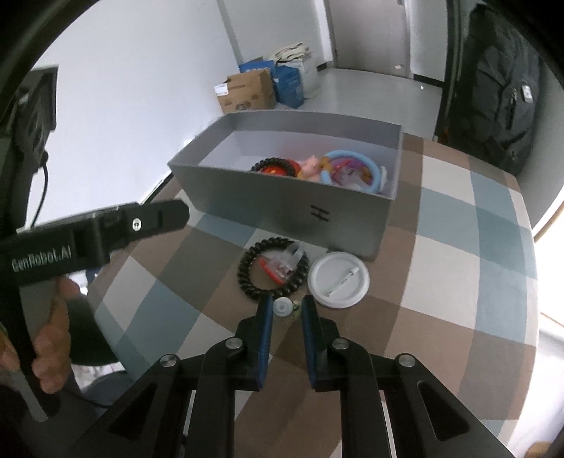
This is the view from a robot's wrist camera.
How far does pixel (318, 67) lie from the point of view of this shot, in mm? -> The camera is 1718 millimeters from pixel (318, 67).
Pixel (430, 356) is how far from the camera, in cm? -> Close to 10.4 centimeters.
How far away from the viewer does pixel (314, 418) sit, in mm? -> Depth: 99 millimeters.
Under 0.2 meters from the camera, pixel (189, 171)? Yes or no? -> Yes
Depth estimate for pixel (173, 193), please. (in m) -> The camera is 0.239 meters from pixel (173, 193).
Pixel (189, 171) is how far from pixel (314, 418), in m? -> I get 0.197 meters.
